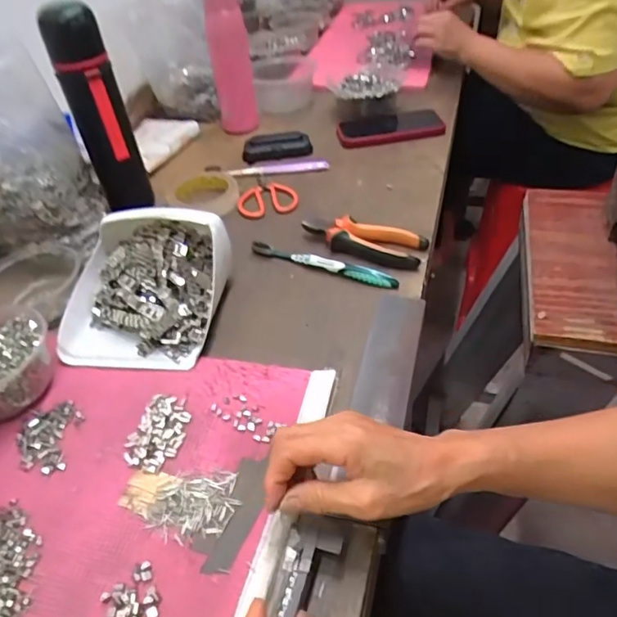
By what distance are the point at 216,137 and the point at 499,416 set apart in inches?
25.09

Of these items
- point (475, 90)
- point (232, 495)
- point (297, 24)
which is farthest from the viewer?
point (297, 24)

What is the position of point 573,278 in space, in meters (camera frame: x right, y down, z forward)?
(0.308, -0.035, 0.613)

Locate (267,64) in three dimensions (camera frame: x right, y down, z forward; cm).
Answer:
(-8.4, -49.4, 106.5)

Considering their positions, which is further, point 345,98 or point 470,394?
point 470,394

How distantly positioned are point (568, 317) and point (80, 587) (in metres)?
0.518

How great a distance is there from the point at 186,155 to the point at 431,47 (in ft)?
1.749

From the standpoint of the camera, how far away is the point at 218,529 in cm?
38.7

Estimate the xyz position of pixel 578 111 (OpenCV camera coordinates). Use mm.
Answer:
(494, -360, 964)

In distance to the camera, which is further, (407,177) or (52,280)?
(407,177)

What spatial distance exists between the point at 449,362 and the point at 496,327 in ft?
0.397

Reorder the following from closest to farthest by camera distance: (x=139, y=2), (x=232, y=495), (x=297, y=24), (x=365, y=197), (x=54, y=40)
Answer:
(x=232, y=495)
(x=54, y=40)
(x=365, y=197)
(x=139, y=2)
(x=297, y=24)

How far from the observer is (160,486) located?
1.363 ft

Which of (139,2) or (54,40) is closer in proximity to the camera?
(54,40)

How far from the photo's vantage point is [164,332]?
0.517 metres

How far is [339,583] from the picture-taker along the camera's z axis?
362 mm

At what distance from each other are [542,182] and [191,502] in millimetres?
1244

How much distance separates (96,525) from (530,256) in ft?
1.823

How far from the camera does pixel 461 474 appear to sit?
1.124 ft

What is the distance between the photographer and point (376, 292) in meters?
0.574

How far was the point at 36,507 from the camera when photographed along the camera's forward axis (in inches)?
16.15

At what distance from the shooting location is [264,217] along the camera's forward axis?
2.343ft

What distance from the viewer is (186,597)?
355 millimetres
